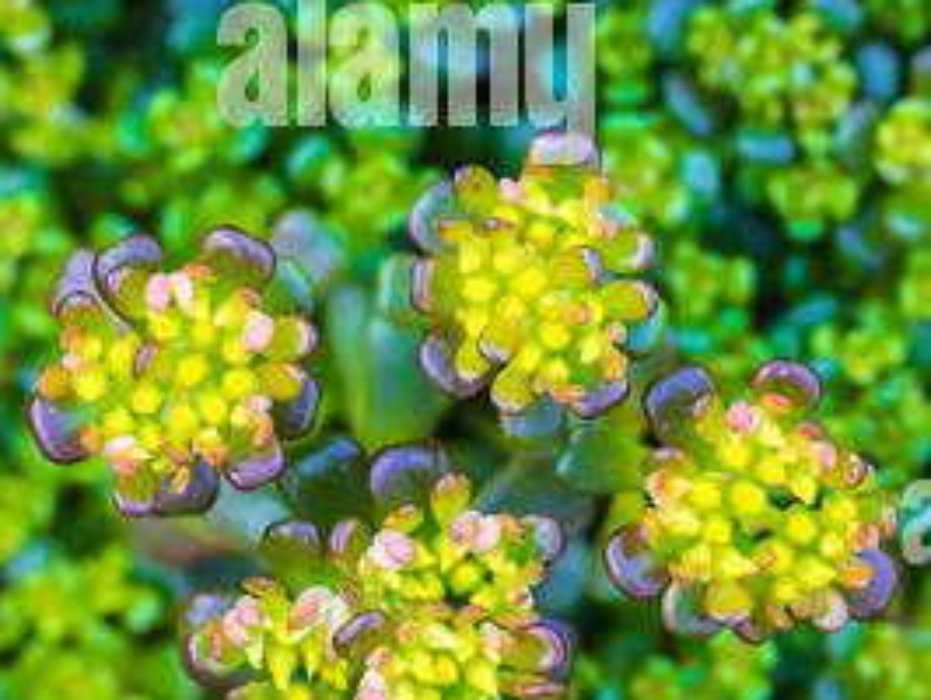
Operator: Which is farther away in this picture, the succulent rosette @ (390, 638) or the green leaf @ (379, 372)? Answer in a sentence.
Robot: Of the succulent rosette @ (390, 638) and the green leaf @ (379, 372), the more remote from the camera is the green leaf.
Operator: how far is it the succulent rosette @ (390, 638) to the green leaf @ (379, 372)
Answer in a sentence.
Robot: distance from the succulent rosette @ (390, 638) to the green leaf @ (379, 372) is roughly 4 centimetres
